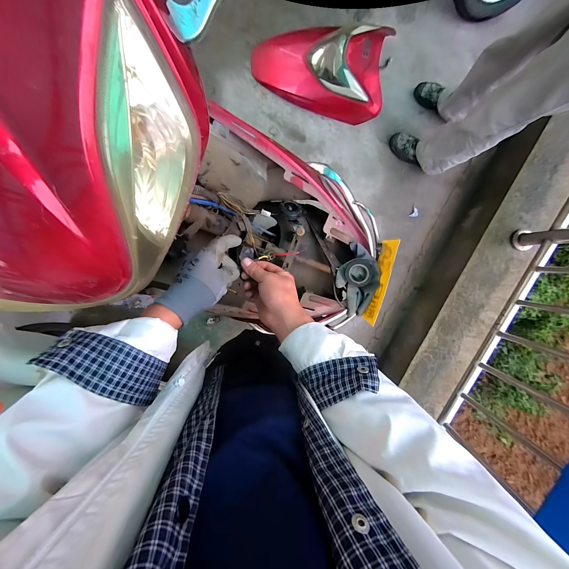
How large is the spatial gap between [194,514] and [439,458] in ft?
0.68

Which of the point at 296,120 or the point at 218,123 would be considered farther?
the point at 296,120

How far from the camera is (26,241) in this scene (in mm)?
255

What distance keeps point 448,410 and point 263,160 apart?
104.5 centimetres

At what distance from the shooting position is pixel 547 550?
0.17m

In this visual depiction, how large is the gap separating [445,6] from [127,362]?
151.4 centimetres

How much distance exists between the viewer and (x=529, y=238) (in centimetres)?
89.2

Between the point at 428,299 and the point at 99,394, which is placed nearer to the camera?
the point at 99,394

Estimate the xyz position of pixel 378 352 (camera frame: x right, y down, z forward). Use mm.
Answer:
(443, 320, 1181)

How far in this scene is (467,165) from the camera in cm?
104.8

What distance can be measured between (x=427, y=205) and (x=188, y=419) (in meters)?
1.23

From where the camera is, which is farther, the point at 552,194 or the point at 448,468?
the point at 552,194

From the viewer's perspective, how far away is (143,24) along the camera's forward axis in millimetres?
155

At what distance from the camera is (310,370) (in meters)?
0.32

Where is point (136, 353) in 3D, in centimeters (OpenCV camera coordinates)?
(-16.9, 7.9, 28.5)

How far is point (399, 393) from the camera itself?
0.28 metres

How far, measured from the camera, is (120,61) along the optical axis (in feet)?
0.51

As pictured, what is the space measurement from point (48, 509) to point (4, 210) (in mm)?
255

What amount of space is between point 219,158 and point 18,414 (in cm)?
42.4

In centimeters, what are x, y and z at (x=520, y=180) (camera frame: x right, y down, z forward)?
(85.2, -37.5, 90.5)

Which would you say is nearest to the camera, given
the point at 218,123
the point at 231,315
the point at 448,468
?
the point at 448,468

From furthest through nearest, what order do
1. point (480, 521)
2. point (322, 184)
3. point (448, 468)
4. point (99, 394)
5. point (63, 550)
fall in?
point (322, 184) → point (99, 394) → point (448, 468) → point (480, 521) → point (63, 550)

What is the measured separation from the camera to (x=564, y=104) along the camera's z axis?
55.0 cm
